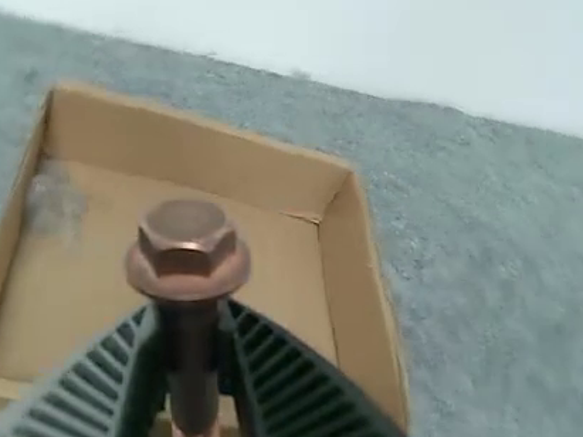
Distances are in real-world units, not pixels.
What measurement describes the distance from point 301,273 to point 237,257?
187mm

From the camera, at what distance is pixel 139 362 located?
10.6 cm

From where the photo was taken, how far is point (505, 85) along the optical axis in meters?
0.471

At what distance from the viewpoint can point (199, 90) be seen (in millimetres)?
367

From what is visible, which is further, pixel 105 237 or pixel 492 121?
pixel 492 121

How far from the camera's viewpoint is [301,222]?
1.060ft

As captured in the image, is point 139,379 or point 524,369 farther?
point 524,369

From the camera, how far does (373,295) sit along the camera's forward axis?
0.910 feet

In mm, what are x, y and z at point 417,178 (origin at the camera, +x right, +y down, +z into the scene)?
(74, -24, 382)

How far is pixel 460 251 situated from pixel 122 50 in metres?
0.221

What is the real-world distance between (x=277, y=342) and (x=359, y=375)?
0.523ft

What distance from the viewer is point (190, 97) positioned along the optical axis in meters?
0.361

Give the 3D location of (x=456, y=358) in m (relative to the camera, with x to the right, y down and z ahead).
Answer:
(0.076, 0.064, 0.299)

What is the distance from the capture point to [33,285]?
24.2 centimetres

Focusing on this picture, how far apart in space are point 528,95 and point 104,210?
1.107ft

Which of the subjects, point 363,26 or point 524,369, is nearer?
point 524,369

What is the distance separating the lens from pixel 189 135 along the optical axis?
28.9cm
